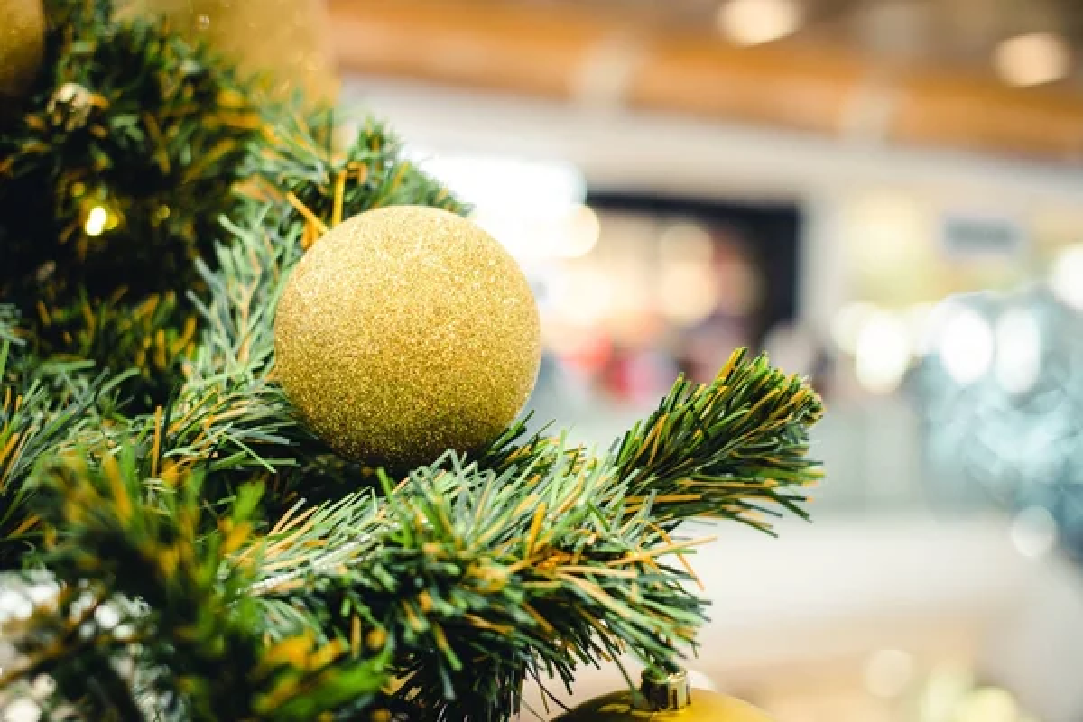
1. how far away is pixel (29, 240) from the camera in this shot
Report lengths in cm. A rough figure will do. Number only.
53
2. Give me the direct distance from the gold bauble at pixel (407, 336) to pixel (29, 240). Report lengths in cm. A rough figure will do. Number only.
17
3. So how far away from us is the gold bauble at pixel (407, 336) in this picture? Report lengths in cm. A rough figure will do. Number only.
44
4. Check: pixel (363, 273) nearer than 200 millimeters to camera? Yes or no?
No.
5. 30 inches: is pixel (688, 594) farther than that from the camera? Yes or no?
No.
